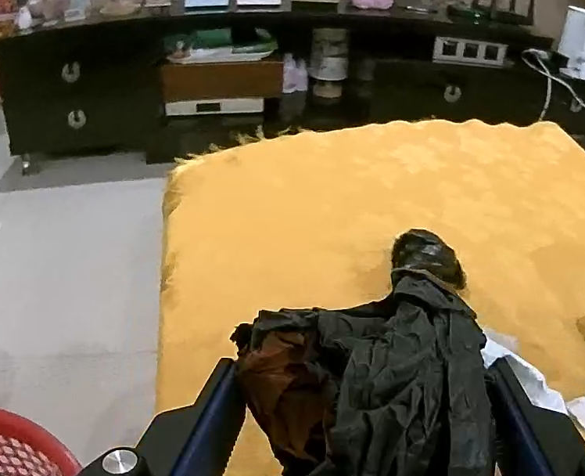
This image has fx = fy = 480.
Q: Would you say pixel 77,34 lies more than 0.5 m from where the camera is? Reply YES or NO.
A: YES
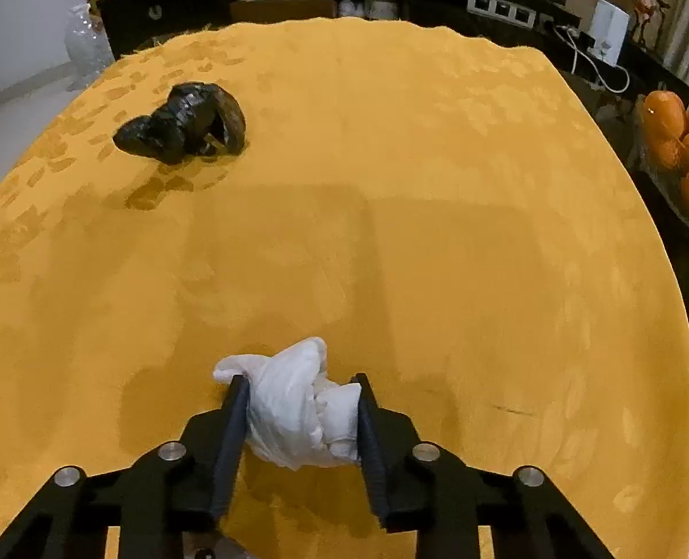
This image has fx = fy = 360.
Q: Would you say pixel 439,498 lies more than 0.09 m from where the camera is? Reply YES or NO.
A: NO
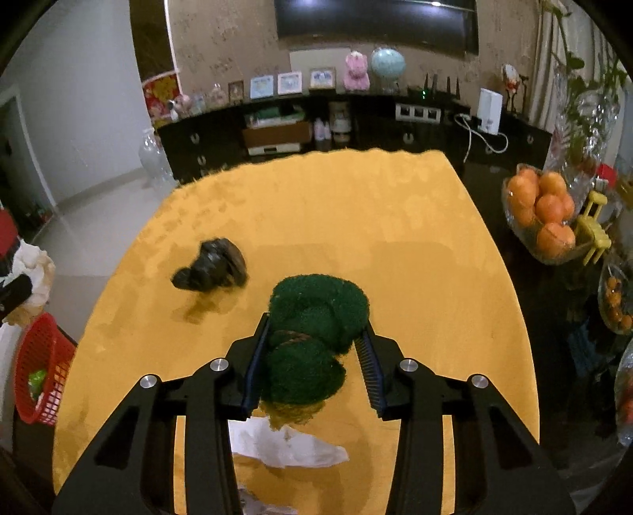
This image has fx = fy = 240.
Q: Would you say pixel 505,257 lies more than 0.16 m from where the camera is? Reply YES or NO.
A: YES
